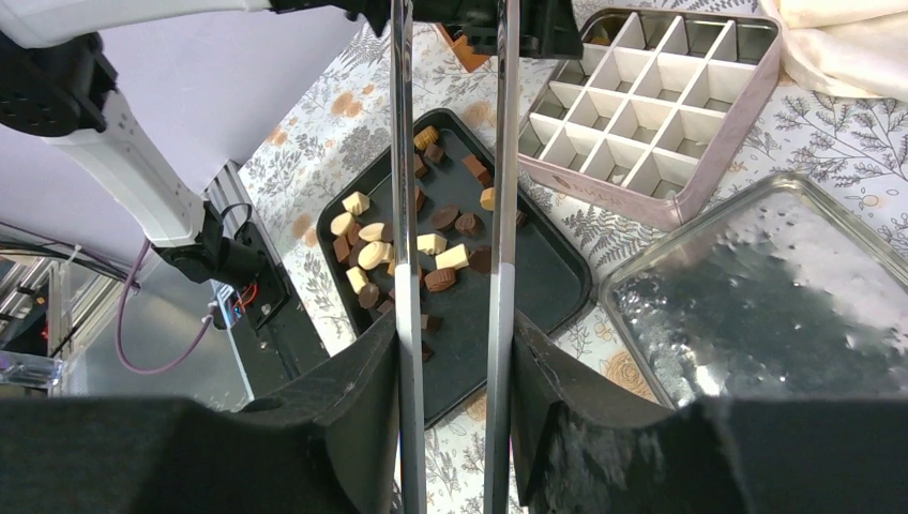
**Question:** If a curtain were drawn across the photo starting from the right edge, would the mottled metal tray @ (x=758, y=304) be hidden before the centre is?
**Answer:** yes

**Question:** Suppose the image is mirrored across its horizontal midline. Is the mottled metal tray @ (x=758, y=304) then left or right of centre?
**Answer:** right

